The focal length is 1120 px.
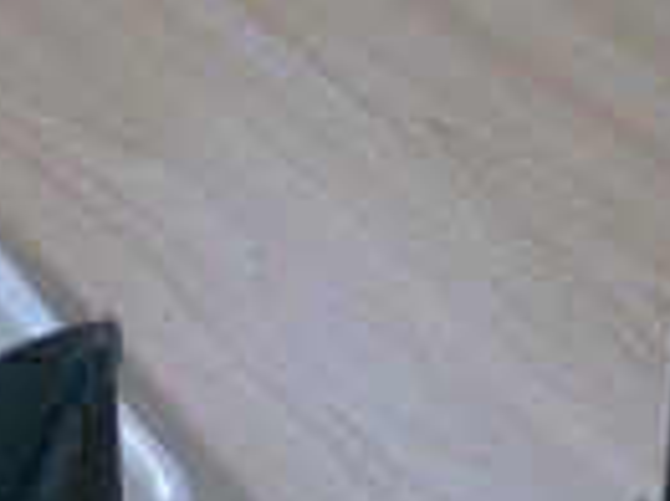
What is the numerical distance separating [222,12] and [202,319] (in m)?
0.11

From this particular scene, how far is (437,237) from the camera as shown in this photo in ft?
0.90

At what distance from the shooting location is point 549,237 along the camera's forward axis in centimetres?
27.6

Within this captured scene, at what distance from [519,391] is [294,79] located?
0.370 ft

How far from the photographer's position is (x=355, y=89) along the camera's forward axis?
1.008ft

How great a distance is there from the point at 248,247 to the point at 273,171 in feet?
0.09

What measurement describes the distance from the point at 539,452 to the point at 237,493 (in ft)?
0.21

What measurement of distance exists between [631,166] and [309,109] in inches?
3.37

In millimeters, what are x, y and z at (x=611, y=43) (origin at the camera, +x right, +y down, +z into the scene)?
(78, -58, 322)

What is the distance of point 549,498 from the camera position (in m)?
0.23

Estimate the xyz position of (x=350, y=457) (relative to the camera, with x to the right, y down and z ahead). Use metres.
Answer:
(0.003, 0.044, 0.235)

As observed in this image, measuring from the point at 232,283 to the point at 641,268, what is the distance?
0.10 meters

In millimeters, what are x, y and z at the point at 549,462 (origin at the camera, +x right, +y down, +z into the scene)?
(46, 45, 236)

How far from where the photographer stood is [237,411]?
24.2 centimetres

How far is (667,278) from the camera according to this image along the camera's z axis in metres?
0.27

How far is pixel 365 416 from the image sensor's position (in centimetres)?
24.2

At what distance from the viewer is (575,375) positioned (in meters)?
0.25

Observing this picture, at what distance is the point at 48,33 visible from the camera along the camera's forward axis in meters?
0.32
